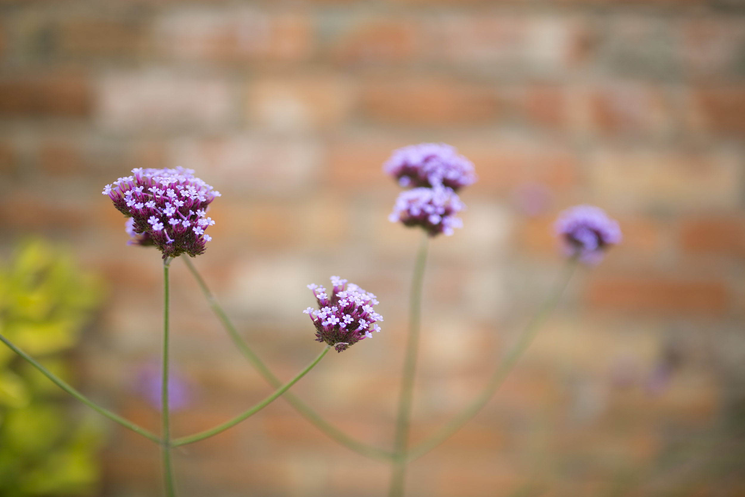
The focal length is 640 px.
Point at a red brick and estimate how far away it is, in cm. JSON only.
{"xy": [234, 36], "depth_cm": 87.6}
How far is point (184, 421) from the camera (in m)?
0.93
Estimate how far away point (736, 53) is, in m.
0.84
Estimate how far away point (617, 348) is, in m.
0.91
